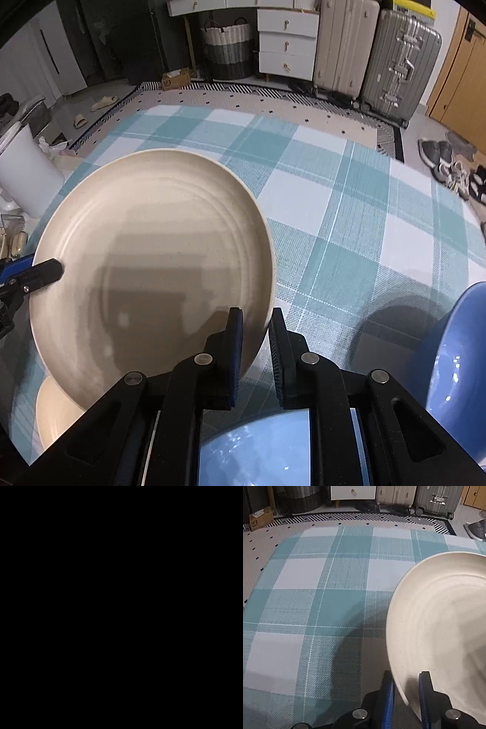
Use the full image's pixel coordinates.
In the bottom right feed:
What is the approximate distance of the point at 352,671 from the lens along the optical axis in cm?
23.8

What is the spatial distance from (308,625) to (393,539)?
10.67 inches

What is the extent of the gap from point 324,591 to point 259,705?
0.204 m

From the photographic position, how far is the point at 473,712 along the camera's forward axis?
0.125 meters

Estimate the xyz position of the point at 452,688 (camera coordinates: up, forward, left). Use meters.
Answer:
(-0.068, 0.140, -0.072)

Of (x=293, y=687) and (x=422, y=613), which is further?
(x=293, y=687)

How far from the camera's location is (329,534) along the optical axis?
0.442m

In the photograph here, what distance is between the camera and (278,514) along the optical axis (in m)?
1.857

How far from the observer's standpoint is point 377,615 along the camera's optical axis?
292mm

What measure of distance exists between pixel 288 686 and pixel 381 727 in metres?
0.198

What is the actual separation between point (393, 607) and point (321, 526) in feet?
5.491

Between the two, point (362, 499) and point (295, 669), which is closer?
point (295, 669)

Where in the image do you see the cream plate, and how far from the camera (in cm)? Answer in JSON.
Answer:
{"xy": [477, 642], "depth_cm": 16.2}

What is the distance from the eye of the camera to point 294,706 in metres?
0.208

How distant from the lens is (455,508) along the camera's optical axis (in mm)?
1603

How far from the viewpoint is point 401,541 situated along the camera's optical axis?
421mm

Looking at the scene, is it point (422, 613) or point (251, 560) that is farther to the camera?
point (251, 560)

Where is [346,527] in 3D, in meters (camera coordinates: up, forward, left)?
(0.202, 0.461, 0.051)
